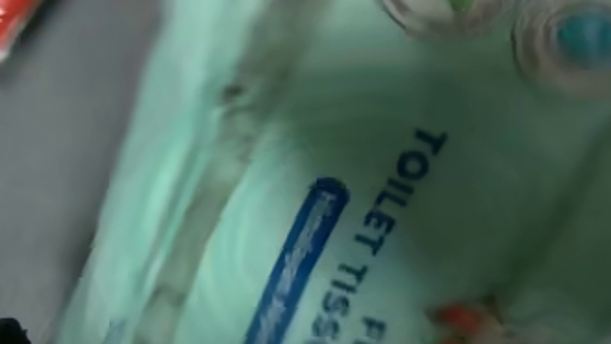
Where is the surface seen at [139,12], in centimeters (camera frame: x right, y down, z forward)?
(-2.5, -2.4, 9.1)

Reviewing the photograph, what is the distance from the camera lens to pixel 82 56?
0.310ft

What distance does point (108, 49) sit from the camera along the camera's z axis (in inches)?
3.68

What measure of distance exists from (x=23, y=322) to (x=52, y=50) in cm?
5.2

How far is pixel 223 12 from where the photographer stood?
82 mm

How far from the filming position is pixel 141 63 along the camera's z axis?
9.4 cm

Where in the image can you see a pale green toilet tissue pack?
[421, 174]

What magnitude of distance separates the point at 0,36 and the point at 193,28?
2.9 centimetres

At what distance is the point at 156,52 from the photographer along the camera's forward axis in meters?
0.09

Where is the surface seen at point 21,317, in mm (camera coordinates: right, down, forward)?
(-52, 26, 115)

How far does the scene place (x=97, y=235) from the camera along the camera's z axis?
0.340ft

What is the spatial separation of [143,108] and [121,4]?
1.6 cm

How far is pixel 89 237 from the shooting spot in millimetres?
107

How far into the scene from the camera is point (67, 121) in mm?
99
